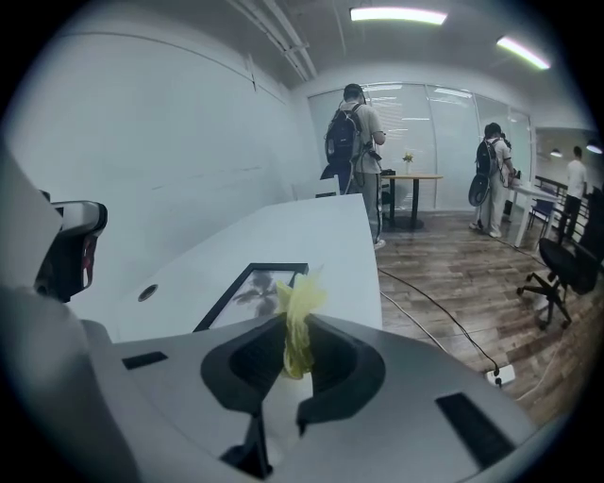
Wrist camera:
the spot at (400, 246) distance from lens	140.6 centimetres.
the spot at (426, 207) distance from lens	205.7 centimetres.
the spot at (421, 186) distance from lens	194.2 centimetres.
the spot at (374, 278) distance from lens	18.1 centimetres.
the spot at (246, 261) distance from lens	29.5 centimetres.
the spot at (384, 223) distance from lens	201.2 centimetres.
